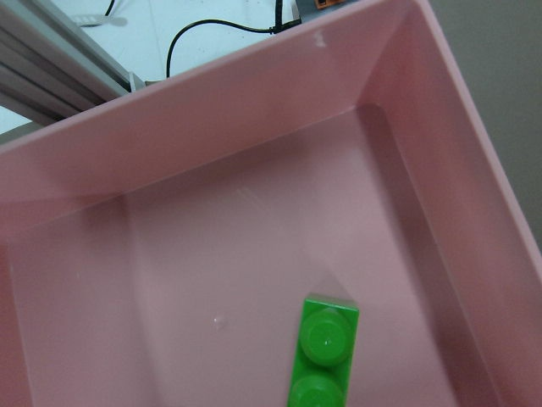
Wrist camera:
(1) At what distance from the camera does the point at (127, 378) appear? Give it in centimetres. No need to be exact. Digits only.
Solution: 27
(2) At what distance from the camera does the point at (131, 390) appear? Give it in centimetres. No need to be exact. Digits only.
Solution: 27
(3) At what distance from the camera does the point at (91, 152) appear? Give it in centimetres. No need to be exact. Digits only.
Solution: 22
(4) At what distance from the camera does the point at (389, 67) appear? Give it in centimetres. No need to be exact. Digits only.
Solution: 22
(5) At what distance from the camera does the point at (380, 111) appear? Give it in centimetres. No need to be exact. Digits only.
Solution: 27
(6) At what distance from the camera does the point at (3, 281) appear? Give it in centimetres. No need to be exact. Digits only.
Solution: 29
